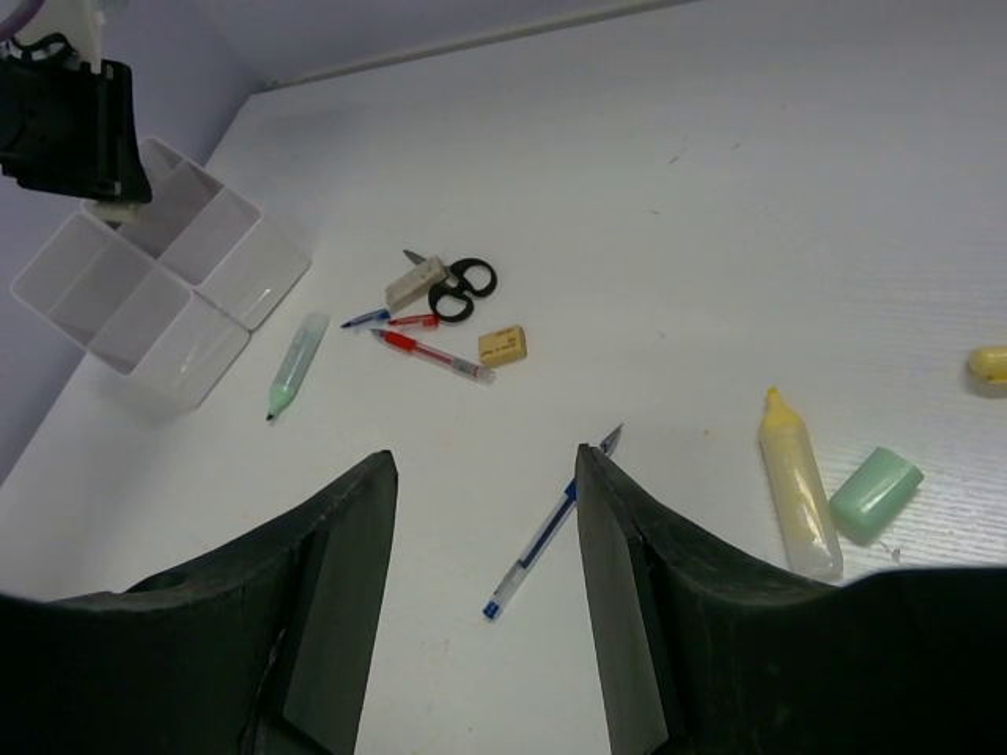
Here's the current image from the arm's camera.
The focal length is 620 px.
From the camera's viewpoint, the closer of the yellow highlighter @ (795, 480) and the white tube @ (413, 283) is the yellow highlighter.
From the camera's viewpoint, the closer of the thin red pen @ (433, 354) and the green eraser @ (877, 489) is the green eraser.
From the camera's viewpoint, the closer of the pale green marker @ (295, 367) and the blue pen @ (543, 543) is the blue pen.
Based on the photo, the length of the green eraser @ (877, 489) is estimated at 4.7 cm.
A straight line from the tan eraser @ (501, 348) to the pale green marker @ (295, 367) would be 19.7 cm long.
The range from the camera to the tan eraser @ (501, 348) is 44.0 cm.
